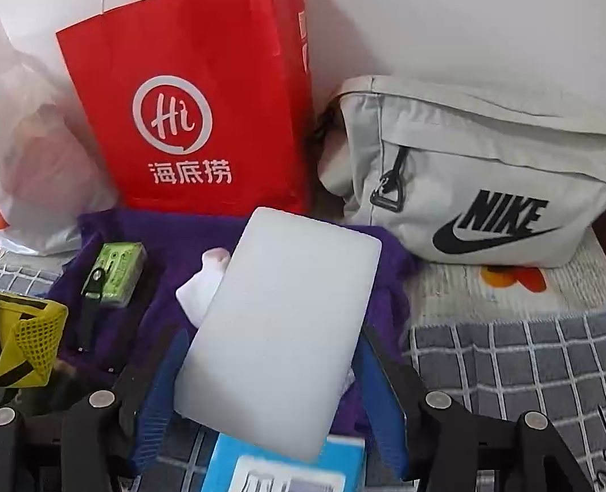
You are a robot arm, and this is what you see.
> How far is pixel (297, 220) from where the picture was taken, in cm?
The camera is 12.6cm from pixel (297, 220).
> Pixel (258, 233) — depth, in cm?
I'd estimate 12.3cm.
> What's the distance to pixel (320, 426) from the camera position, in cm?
Approximately 9.2cm.
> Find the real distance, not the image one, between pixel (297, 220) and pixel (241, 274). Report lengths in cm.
2.9cm
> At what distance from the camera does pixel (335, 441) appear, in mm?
Roughly 184mm.
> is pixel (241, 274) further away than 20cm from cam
Nope
